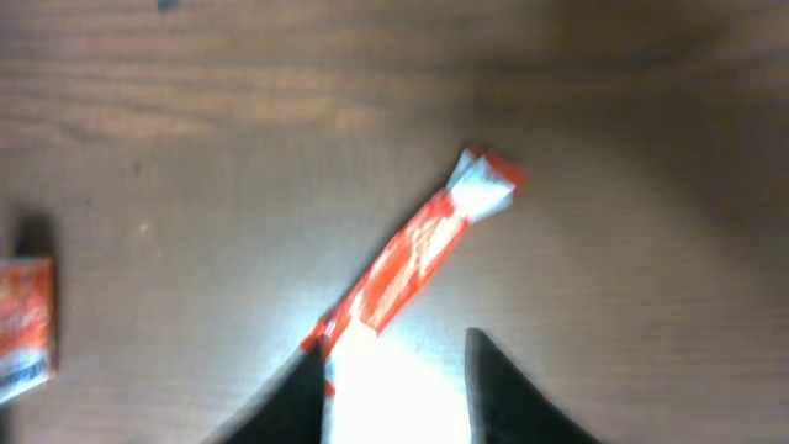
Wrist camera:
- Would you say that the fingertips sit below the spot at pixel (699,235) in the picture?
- yes
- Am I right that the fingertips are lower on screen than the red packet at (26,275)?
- yes
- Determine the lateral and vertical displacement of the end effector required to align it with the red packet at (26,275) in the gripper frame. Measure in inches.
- 8.1 in to the left; 2.0 in down
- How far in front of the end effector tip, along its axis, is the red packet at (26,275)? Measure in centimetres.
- about 11.6 cm
